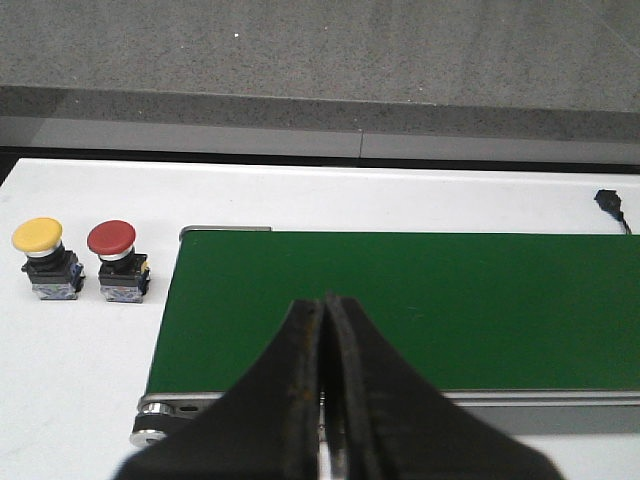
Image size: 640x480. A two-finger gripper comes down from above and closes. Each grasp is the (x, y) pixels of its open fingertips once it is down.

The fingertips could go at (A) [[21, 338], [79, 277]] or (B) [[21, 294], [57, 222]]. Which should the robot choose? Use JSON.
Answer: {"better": "B", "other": "misses"}

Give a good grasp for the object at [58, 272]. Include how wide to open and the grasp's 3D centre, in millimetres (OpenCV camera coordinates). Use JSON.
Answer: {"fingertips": [[10, 271], [83, 241]], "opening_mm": 60, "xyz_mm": [-239, 33, 434]}

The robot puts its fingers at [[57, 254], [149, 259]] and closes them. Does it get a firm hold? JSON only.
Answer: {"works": false, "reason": "blocked"}

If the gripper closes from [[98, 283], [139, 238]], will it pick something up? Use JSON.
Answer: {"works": true}

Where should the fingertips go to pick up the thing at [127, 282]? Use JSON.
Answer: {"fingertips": [[85, 257], [153, 261]]}

